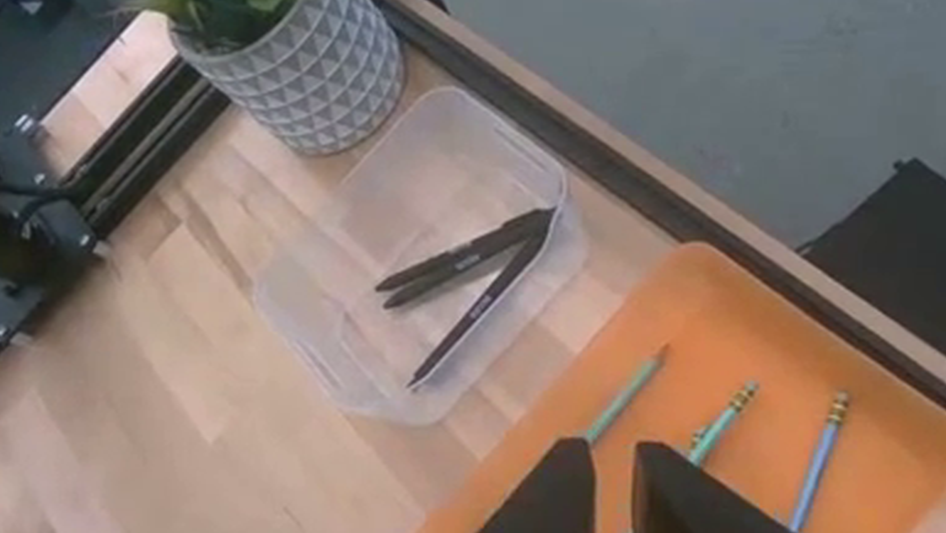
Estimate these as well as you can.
Distance, please: fingertips to the orange tray near (699, 310). Around 38.7 cm.
By how much should the gripper move forward to bring its tips level with the teal pencil near (716, 431)? Around 31.8 cm.
left/right distance from the fingertips to the teal pencil near (716, 431) Right: 9.0 cm.
